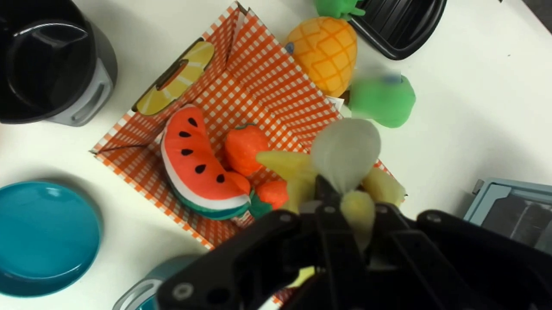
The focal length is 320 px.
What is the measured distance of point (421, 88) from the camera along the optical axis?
459 millimetres

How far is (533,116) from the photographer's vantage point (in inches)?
21.03

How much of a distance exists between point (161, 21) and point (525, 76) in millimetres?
563

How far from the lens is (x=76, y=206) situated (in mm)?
326

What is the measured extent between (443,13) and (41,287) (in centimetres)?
60.3

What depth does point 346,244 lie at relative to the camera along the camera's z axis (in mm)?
98

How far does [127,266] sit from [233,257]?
313 millimetres

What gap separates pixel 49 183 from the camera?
30.3 centimetres

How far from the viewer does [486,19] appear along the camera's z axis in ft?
1.590

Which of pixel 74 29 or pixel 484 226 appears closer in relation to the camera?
pixel 74 29

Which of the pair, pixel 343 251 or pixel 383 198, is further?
pixel 383 198

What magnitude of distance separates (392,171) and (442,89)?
14.7cm

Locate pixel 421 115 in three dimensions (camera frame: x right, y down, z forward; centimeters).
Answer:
(21.2, -6.0, 46.3)

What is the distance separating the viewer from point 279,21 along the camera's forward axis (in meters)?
0.387

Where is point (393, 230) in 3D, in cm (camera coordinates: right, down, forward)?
(4.0, 2.6, 10.9)

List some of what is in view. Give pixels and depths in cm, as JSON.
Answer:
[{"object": "watermelon slice", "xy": [194, 159], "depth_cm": 29.1}]

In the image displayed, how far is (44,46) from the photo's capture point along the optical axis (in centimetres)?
30.3

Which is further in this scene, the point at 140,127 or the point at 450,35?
the point at 450,35
